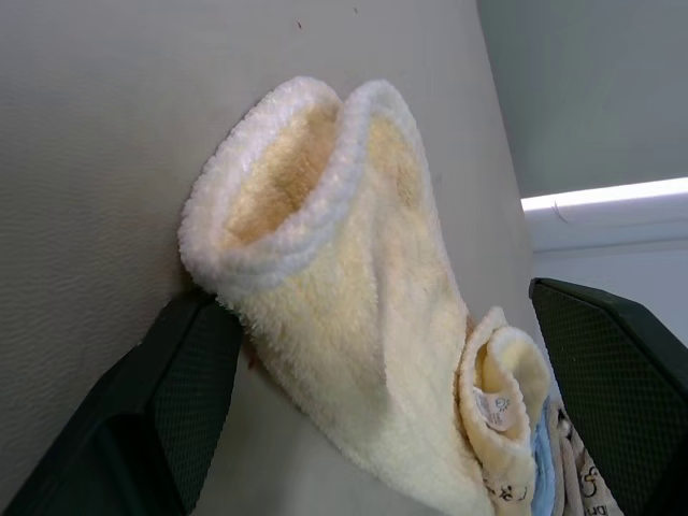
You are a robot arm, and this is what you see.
If you measured from the camera, how much farther would the towel @ 355,324 be than the surface at 25,48?
=> Roughly 2.9 centimetres
If I drew a straight line from the surface at 25,48 to the towel @ 355,324, how long would it be?
=> Roughly 7.7 centimetres
Judging from the image, how far is the surface at 277,296 from the surface at 314,258?
=> Roughly 1.0 centimetres
